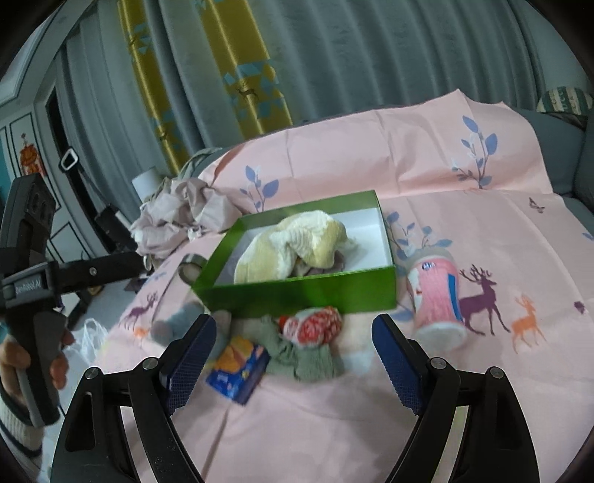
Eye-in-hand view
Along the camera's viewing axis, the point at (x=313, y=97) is 78.0cm out.
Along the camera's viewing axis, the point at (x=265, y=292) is 26.5cm out.
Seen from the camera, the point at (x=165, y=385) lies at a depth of 6.1cm.
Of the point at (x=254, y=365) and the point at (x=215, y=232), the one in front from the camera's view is the point at (x=254, y=365).
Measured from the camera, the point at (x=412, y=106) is 43.4cm away.
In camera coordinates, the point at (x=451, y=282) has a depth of 19.0cm.
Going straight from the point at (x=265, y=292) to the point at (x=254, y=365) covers 8.6cm.
